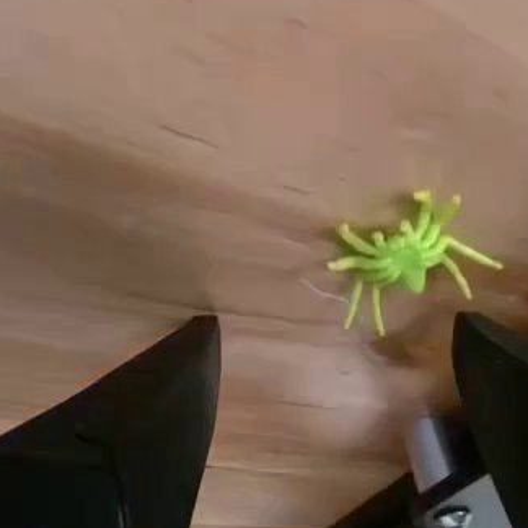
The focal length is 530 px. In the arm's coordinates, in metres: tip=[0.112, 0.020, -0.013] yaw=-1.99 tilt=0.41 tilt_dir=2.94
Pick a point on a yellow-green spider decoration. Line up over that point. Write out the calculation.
Yellow-green spider decoration: pixel (401, 261)
Where the gripper would land: (343, 326)
Error right in the image ~ 0.010 m
Error up in the image ~ 0.020 m
Image right, in the arm's axes = (cos(yaw), sin(yaw)) = (cos(-1.99), sin(-1.99)) = (-0.407, -0.913)
Image up, in the arm's axes = (-sin(yaw), cos(yaw)) = (0.913, -0.407)
Move = error right * image right + error up * image up = 0.010 * (-0.407, -0.913) + 0.020 * (0.913, -0.407) = (0.014, -0.017) m
New position = tip + move = (0.112, 0.020) + (0.014, -0.017) = (0.126, 0.003) m
Length of the move = sqrt(0.014**2 + (-0.017)**2) = 0.022 m
Lined up before moving (within 0.02 m)? 0.022 >= 0.02, so no
